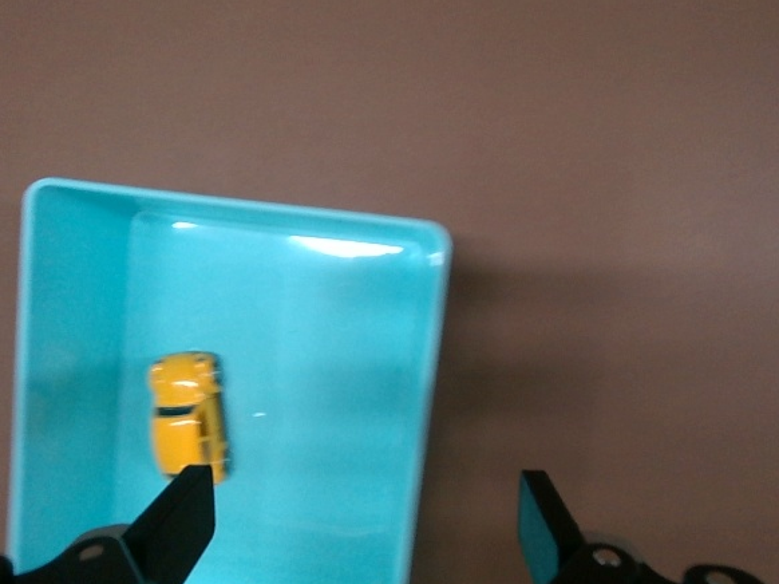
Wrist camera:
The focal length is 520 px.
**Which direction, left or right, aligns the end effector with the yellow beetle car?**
Left

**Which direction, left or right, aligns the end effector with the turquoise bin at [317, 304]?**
Left

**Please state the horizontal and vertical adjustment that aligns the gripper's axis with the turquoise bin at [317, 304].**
Left: 2.1 in, up: 1.6 in

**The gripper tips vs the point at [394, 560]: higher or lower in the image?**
Higher

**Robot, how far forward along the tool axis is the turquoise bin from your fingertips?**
9.5 in

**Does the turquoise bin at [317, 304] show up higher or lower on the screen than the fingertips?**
Higher

